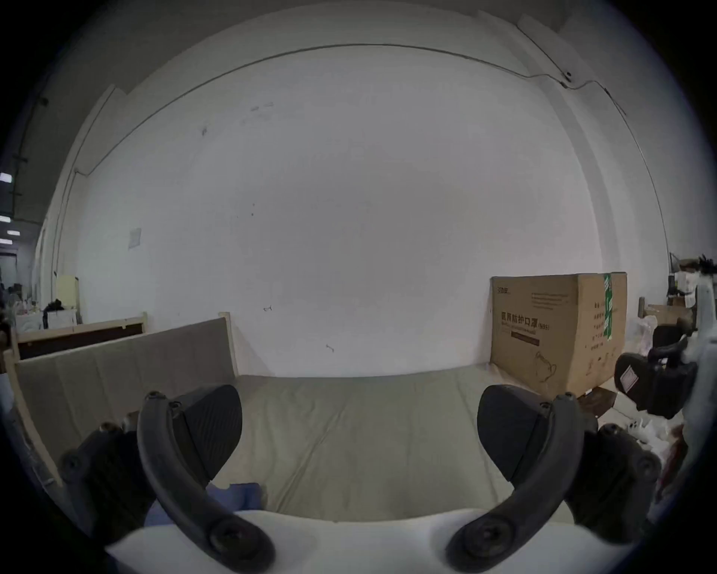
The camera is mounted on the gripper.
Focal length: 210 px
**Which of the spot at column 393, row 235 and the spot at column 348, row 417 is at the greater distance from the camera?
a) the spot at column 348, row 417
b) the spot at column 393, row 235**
b) the spot at column 393, row 235

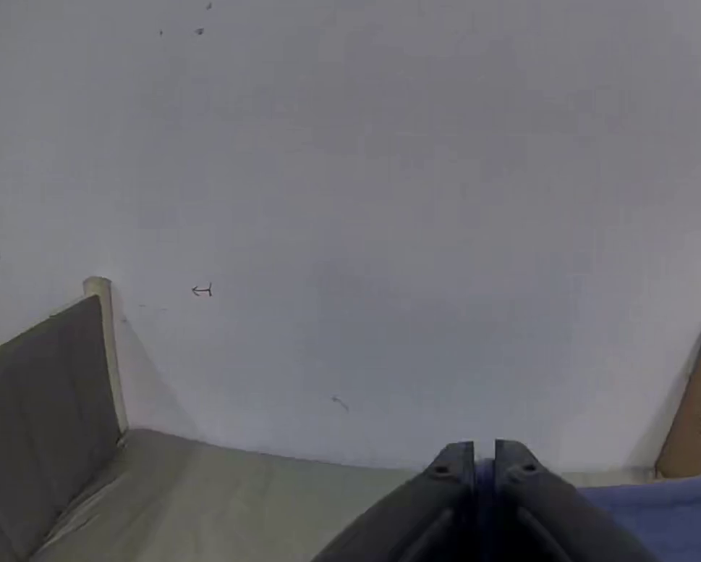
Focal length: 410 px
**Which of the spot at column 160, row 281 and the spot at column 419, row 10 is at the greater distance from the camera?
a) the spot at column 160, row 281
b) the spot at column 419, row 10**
a) the spot at column 160, row 281

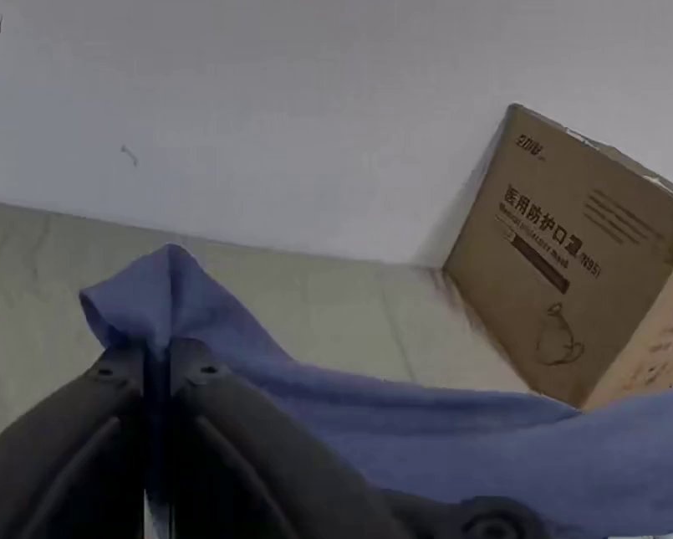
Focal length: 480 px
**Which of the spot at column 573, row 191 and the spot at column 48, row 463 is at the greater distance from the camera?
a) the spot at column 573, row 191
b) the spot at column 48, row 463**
a) the spot at column 573, row 191

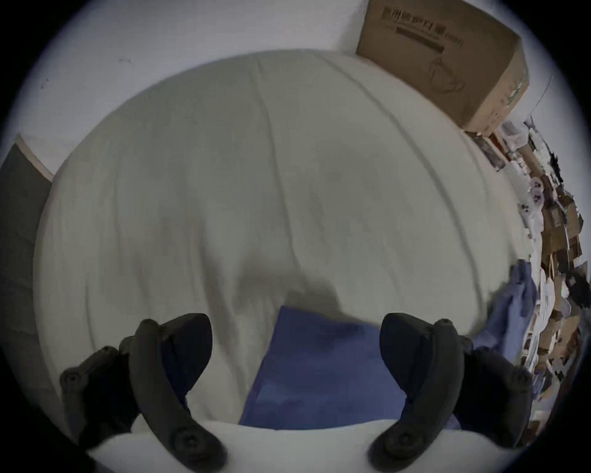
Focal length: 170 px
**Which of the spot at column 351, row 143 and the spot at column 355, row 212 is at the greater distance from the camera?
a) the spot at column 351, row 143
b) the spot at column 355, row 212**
a) the spot at column 351, row 143

